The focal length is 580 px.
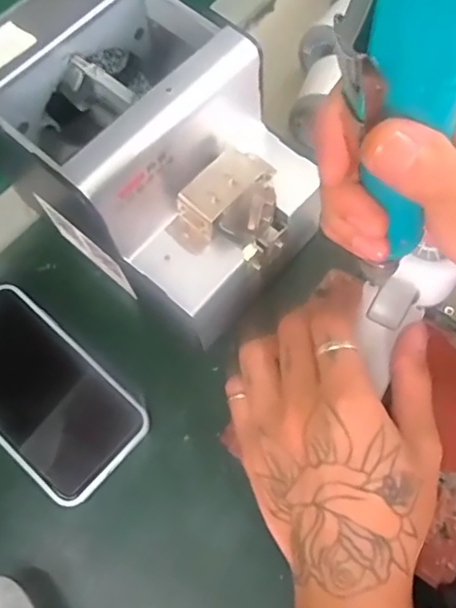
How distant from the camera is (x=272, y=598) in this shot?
13.65 inches

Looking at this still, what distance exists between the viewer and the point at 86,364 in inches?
15.14

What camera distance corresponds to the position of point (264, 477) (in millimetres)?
295

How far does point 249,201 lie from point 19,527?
0.235 meters

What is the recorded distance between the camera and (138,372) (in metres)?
0.381

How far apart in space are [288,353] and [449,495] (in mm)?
119

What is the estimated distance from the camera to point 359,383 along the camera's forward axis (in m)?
0.276

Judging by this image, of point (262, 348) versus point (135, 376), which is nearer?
point (262, 348)

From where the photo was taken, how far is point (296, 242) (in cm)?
35.3

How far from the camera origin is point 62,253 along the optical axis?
1.387 feet

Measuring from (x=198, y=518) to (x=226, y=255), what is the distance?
0.162 meters

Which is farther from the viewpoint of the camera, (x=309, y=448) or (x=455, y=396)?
(x=455, y=396)

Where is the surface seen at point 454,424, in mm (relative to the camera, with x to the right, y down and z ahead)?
(130, 69, 327)

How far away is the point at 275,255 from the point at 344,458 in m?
0.133

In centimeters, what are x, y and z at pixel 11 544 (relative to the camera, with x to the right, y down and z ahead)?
(-12.6, 14.0, 35.3)

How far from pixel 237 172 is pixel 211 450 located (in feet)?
0.574

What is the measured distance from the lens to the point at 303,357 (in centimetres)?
29.6

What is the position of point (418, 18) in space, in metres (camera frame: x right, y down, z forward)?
(0.054, -0.080, 0.157)

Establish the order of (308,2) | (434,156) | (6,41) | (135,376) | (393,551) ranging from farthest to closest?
(308,2)
(135,376)
(6,41)
(393,551)
(434,156)

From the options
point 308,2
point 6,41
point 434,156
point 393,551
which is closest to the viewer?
point 434,156

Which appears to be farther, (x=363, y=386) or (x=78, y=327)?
(x=78, y=327)

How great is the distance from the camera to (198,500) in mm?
363

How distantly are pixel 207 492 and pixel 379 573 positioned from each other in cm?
13.0
